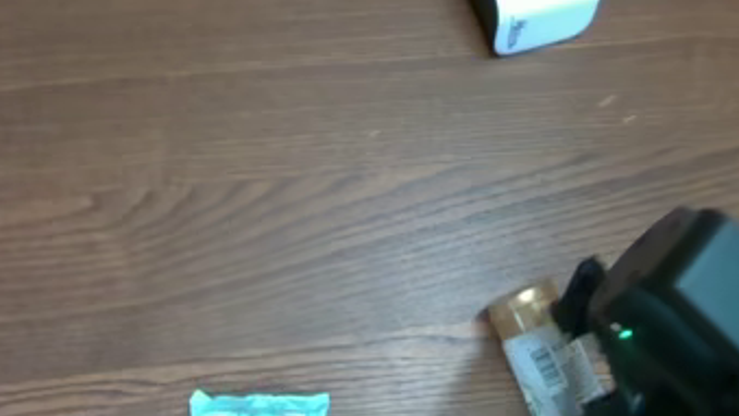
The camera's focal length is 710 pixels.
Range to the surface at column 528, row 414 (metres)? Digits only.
0.488
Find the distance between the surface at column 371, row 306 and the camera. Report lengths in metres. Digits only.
0.506
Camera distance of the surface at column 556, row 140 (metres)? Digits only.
0.550
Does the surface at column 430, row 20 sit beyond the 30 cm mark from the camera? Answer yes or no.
yes
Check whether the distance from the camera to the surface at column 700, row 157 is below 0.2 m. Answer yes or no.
no
